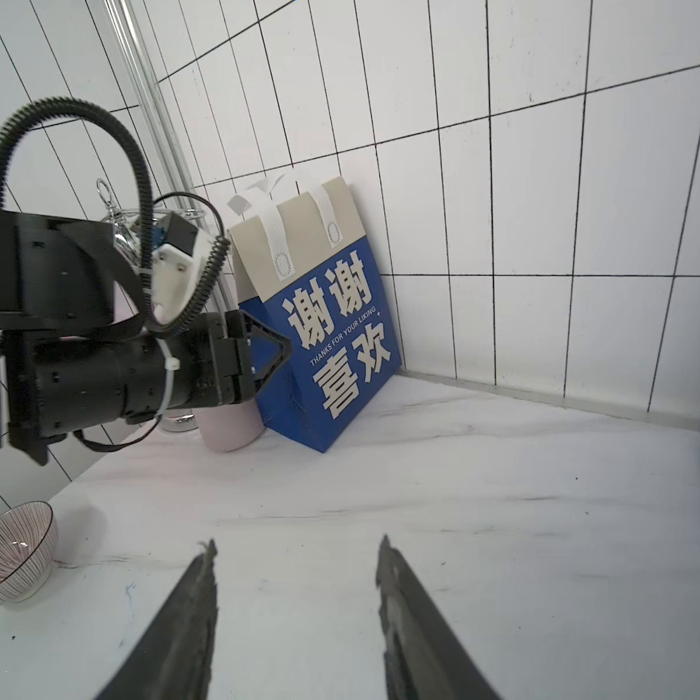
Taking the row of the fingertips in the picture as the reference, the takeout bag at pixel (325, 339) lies above it.
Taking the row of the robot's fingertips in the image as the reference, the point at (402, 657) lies below it.
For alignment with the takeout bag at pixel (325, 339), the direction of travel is right.
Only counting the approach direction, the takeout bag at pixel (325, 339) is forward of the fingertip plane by 0.368 meters.
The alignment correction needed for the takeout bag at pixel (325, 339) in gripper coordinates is 0.034 meters to the right and 0.113 meters down.
